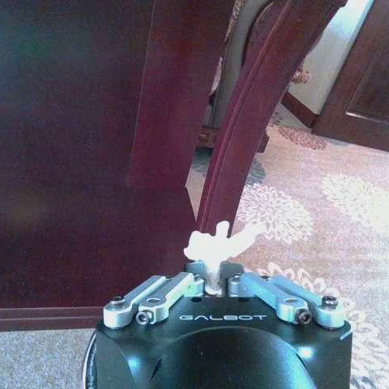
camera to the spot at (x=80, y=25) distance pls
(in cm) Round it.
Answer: 69 cm
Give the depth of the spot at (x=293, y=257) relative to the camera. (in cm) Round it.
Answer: 100 cm
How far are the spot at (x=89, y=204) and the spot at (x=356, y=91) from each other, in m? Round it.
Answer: 1.68 m
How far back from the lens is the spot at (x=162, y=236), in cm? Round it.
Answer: 83 cm
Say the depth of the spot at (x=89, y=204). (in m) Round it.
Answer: 0.85 m
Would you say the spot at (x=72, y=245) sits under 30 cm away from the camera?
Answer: no
